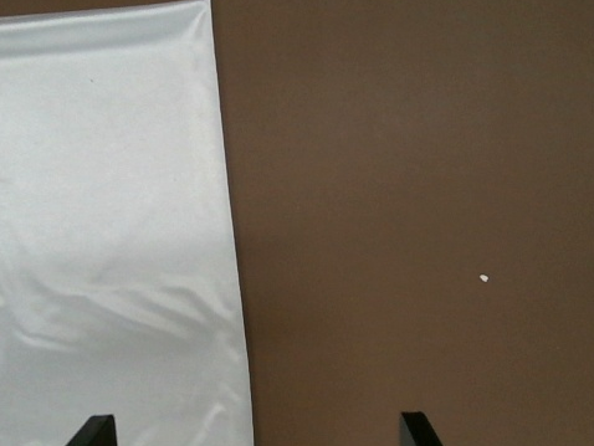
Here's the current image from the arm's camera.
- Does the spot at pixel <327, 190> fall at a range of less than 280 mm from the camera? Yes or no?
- No
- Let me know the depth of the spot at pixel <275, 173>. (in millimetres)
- 582 mm
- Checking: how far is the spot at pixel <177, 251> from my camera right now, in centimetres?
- 58.8 cm
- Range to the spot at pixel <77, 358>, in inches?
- 23.6 in
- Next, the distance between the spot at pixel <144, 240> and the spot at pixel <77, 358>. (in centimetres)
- 17.8 cm
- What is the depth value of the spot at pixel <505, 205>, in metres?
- 0.589 m
